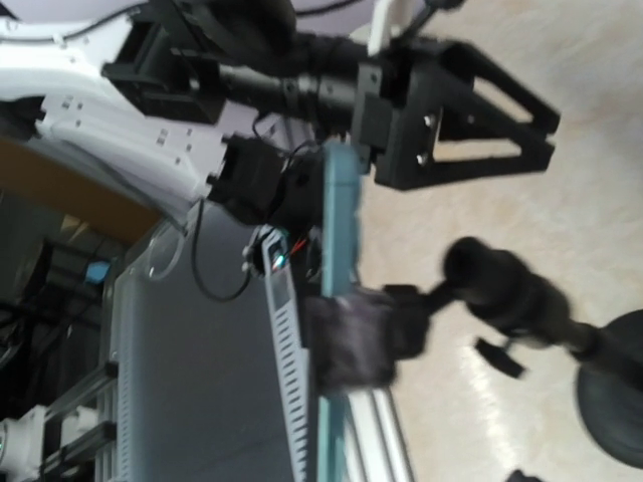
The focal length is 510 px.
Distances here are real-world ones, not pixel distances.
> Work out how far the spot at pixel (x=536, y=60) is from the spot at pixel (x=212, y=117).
I'd say 0.349 meters.
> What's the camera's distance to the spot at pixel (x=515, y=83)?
The camera is 0.288 meters from the spot at pixel (x=515, y=83).
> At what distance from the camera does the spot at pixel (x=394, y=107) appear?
The spot at pixel (x=394, y=107) sits about 0.249 meters away.
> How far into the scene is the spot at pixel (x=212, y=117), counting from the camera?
0.336 meters or so.
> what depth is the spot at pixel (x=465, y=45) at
0.299 meters or so.
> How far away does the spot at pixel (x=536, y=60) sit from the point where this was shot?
Its depth is about 0.488 meters.
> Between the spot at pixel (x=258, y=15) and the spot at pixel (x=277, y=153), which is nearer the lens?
It looks like the spot at pixel (x=258, y=15) is nearer.
